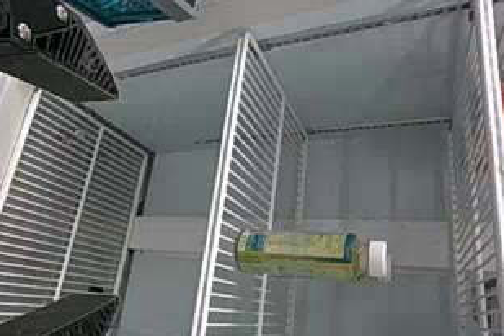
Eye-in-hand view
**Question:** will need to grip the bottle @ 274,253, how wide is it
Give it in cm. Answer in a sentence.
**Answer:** The true width of the bottle @ 274,253 is 5.3 centimeters.

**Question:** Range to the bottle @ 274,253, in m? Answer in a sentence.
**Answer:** The bottle @ 274,253 appears at a camera distance of 0.437 meters.

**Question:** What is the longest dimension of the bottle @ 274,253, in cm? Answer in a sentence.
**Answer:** The longest measurement of the bottle @ 274,253 is around 18.1 centimeters.

